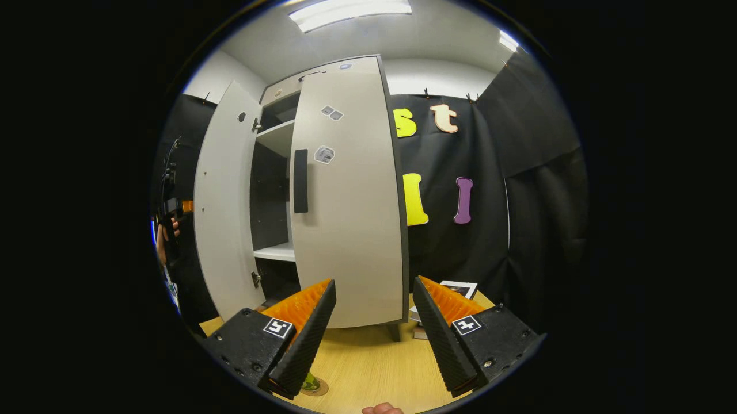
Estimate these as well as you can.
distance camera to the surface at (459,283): 51 centimetres
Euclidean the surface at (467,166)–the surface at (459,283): 67 centimetres
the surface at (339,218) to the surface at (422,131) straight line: 80 centimetres
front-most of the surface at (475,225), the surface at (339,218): The surface at (339,218)
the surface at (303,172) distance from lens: 29 centimetres
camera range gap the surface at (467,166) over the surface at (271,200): 12 centimetres
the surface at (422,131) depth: 78 centimetres
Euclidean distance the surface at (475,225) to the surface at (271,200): 100 centimetres
